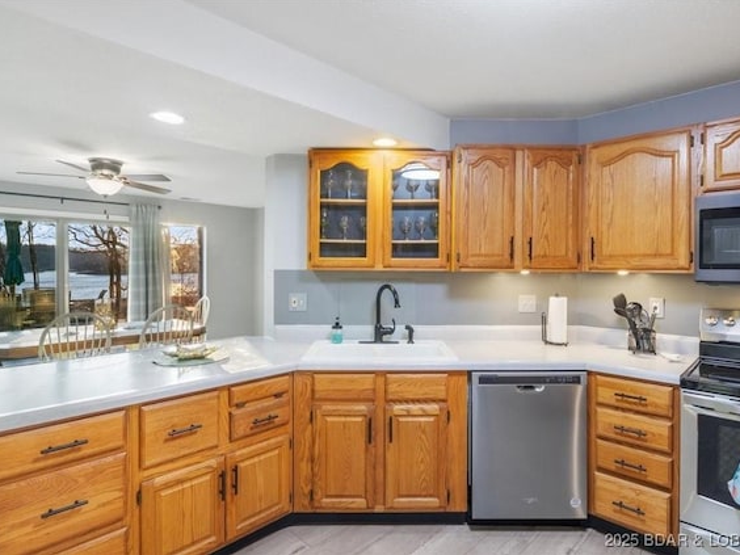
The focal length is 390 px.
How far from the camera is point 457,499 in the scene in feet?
6.96

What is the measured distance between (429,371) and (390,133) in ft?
4.44

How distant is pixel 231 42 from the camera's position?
5.39ft

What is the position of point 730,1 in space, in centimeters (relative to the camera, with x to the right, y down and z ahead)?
(135, -103, 147)

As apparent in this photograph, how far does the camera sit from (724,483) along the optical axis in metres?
1.69

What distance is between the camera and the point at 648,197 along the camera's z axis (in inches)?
86.1

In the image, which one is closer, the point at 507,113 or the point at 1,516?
the point at 1,516

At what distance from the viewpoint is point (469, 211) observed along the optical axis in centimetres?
244

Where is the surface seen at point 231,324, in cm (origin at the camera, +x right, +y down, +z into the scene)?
(-231, 79, 661)

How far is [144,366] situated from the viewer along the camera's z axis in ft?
6.32

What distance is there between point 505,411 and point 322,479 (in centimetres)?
104

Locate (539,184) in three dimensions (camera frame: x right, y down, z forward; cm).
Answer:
(105, -58, 243)

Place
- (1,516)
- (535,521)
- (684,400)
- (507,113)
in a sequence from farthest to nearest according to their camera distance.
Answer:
(507,113) → (535,521) → (684,400) → (1,516)

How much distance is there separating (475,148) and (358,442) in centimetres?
186

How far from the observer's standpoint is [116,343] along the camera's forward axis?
13.3 feet

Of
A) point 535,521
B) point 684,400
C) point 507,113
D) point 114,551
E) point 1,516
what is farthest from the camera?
point 507,113

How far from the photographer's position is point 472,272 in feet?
8.65

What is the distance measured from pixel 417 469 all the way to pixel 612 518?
39.9 inches

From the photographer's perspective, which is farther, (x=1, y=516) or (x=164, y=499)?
(x=164, y=499)

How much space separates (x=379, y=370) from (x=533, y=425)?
0.86 m

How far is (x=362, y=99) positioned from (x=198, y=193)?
391 cm

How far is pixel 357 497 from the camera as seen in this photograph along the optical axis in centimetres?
211

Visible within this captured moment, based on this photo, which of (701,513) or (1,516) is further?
(701,513)
